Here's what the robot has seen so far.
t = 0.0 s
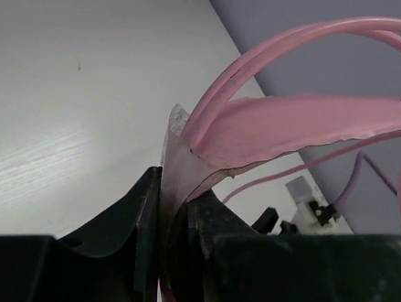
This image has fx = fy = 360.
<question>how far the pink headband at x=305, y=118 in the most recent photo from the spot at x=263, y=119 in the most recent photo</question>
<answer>16mm</answer>
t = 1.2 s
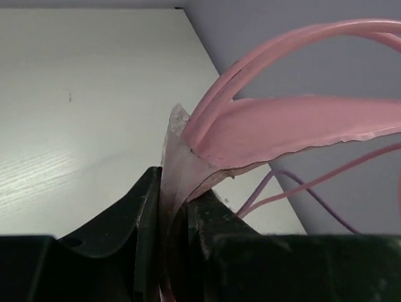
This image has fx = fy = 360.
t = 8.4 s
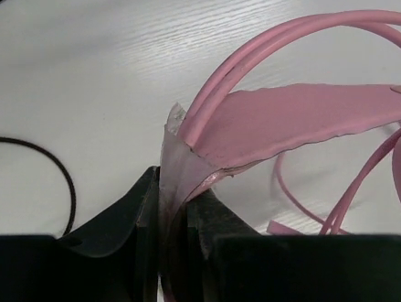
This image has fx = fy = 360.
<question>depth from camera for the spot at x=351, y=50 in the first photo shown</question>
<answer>758mm</answer>
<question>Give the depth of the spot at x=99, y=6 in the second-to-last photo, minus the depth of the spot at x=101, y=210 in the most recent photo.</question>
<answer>436mm</answer>
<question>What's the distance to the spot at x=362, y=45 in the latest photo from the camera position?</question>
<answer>365mm</answer>
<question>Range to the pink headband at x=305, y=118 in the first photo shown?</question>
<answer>133mm</answer>
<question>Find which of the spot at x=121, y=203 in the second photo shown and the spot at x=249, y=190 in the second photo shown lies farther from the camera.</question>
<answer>The spot at x=249, y=190 in the second photo shown</answer>
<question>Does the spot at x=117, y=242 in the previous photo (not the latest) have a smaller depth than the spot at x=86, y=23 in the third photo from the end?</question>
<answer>Yes</answer>
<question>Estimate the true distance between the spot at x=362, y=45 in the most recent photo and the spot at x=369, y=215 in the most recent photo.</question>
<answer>174mm</answer>
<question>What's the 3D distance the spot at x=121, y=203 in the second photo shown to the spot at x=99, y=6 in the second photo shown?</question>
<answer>755mm</answer>
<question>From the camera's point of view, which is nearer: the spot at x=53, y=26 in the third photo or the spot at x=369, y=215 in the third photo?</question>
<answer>The spot at x=53, y=26 in the third photo</answer>
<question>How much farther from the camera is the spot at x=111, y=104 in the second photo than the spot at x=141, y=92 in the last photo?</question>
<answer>350mm</answer>
